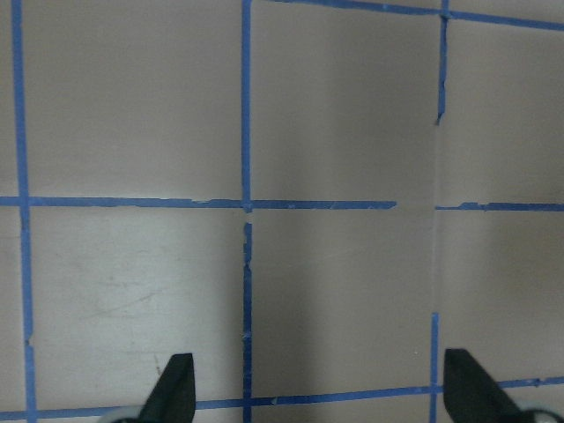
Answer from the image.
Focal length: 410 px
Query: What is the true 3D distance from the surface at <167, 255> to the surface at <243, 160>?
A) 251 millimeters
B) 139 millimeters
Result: B
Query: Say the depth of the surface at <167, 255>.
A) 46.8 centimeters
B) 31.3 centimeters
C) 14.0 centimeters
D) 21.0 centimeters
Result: A
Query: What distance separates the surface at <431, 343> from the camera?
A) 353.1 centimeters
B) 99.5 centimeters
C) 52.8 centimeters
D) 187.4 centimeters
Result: C
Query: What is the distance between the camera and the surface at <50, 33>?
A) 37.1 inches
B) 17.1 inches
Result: B
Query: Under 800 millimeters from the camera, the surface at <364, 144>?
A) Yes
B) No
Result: A
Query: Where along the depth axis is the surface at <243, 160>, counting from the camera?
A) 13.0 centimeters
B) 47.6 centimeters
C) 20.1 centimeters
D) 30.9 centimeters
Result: B
